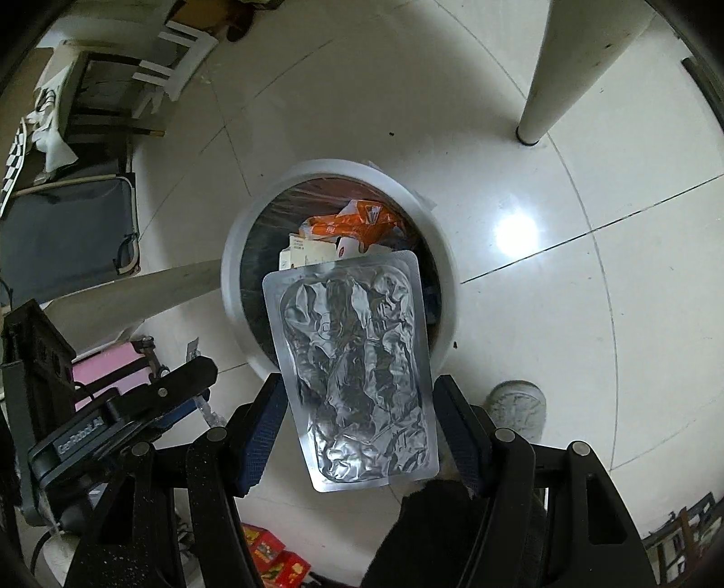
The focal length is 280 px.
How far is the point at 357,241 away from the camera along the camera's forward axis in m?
0.275

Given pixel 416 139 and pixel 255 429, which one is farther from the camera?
pixel 416 139

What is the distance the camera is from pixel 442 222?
1.402 ft

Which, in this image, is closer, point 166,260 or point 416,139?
point 416,139

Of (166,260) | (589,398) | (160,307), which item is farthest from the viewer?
(166,260)

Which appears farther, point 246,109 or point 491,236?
point 246,109

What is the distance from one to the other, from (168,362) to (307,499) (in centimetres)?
73.3

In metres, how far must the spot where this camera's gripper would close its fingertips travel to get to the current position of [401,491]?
0.675

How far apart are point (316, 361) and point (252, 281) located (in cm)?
22.7

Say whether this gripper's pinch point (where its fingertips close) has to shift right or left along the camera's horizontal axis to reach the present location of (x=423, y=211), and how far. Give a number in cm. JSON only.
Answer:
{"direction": "right", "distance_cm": 4.3}

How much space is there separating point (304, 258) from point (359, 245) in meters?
0.072

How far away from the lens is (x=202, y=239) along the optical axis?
651 millimetres

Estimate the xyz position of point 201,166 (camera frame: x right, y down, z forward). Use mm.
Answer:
(-431, -381, 596)

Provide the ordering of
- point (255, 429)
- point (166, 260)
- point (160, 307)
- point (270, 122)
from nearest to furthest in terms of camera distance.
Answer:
point (255, 429)
point (160, 307)
point (270, 122)
point (166, 260)

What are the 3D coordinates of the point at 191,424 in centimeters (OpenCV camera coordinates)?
(-72.0, 50.2, 95.1)

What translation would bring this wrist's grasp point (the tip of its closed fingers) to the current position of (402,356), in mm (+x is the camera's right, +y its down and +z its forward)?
(16, -16, -18)

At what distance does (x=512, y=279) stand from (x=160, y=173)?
103.5 centimetres

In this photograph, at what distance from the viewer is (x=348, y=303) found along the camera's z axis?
110 millimetres

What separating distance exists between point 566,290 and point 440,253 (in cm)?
33.9

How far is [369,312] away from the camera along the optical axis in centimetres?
11.0

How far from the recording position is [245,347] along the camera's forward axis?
0.969ft

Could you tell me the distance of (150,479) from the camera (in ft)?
0.164

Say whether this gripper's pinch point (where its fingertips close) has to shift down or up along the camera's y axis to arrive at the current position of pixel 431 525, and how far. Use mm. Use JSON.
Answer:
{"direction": "down", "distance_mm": 313}

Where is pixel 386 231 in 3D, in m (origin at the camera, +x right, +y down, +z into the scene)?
(0.029, -0.082, 0.295)

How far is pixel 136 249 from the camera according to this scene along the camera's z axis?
813 millimetres

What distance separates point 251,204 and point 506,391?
480 mm

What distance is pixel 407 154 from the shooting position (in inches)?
16.36
